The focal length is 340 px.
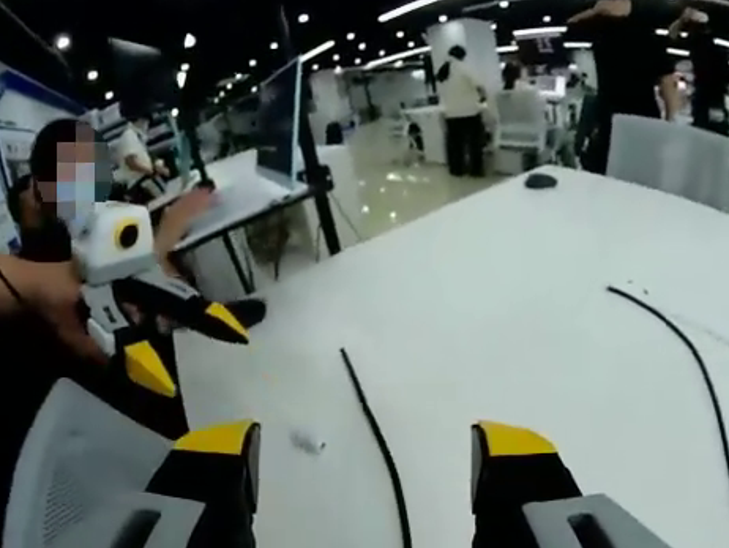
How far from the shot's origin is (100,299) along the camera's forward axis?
213mm

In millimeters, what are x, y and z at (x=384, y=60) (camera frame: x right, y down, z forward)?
(381, -3761, 5048)

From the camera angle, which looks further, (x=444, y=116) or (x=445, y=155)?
(x=445, y=155)

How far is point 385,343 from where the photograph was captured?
1.377 ft

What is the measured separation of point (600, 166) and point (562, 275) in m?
2.256

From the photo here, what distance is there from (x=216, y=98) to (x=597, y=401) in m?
5.740

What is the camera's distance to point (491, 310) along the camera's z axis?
1.422 ft

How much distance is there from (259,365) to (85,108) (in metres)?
4.697

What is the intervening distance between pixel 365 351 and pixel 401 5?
5572 millimetres

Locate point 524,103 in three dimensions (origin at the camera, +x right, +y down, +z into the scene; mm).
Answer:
(1507, -1570, 2563)

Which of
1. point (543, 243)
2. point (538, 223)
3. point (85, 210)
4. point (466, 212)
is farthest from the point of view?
point (466, 212)

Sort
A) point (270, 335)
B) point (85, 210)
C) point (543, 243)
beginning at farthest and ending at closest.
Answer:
point (543, 243)
point (270, 335)
point (85, 210)

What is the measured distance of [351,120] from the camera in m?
5.337

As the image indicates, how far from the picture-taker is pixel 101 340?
0.638ft

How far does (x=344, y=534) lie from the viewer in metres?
0.213

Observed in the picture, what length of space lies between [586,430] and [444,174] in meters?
3.954

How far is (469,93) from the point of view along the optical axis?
3.019 meters

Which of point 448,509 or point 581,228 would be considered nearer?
point 448,509

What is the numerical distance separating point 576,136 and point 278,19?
8.495 feet

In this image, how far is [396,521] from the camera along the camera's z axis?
21.8 centimetres

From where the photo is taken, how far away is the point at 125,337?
203 mm

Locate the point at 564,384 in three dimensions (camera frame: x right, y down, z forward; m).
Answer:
(0.215, 0.119, 0.299)
